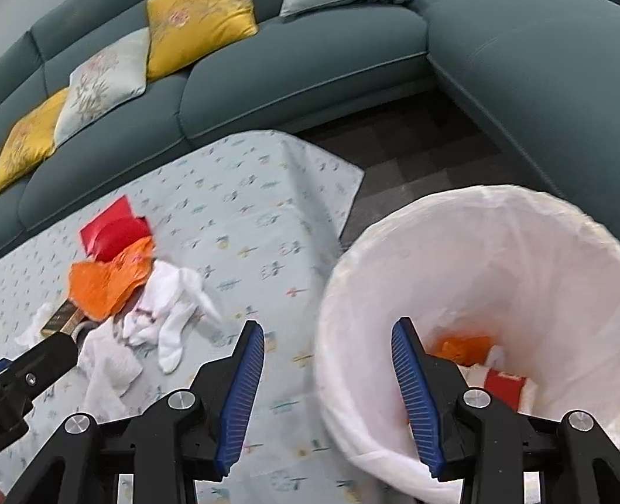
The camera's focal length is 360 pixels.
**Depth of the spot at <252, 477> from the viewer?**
22.2 centimetres

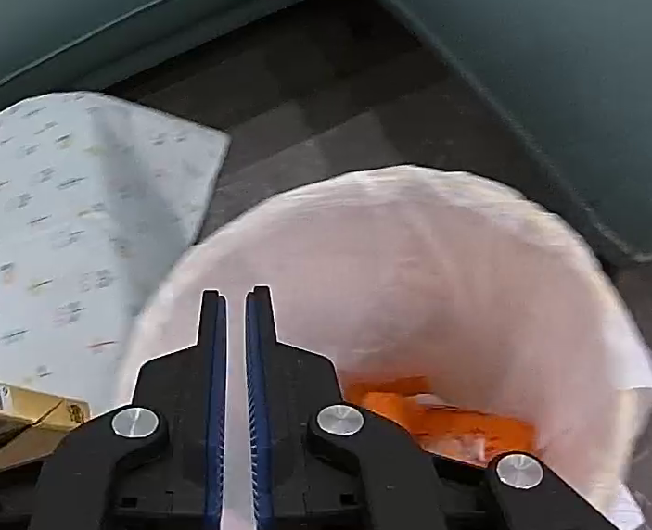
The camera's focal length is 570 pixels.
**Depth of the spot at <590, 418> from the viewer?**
26.2 centimetres

